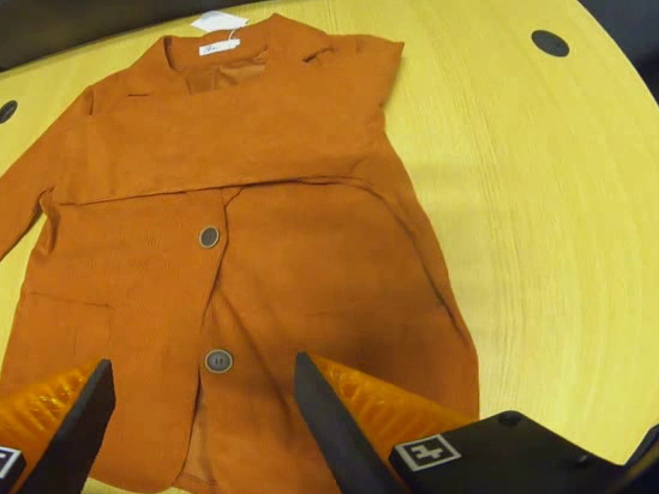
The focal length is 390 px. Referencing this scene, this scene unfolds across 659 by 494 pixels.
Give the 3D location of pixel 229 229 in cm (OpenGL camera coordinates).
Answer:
(-9.0, 1.7, -34.1)

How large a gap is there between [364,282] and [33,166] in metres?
0.450

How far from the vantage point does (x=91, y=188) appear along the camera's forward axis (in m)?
0.365

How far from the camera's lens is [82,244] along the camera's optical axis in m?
0.346

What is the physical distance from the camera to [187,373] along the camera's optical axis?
290mm

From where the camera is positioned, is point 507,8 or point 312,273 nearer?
point 312,273

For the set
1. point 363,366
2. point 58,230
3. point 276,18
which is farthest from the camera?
point 276,18

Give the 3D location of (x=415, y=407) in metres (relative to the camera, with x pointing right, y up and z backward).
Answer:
(0.032, -0.060, -0.117)

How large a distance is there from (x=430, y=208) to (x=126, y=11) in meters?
0.521

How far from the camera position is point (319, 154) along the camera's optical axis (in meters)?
0.354

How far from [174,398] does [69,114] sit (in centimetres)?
44.1

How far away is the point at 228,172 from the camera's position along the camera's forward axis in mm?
354

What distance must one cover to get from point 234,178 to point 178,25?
1.151 ft

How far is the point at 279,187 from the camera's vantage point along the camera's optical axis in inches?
13.94

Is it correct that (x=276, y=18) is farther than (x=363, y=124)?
Yes

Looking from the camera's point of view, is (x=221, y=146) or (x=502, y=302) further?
(x=221, y=146)

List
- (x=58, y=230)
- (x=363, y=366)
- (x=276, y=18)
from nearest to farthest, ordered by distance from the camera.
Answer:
(x=363, y=366), (x=58, y=230), (x=276, y=18)

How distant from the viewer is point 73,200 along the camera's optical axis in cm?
36.2

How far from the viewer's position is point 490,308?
31.3 centimetres

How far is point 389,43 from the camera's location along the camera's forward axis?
1.241ft

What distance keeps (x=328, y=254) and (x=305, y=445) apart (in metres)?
0.180

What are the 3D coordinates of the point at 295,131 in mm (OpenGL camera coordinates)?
(-30, 128, -364)

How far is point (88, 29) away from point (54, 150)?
25.8 cm
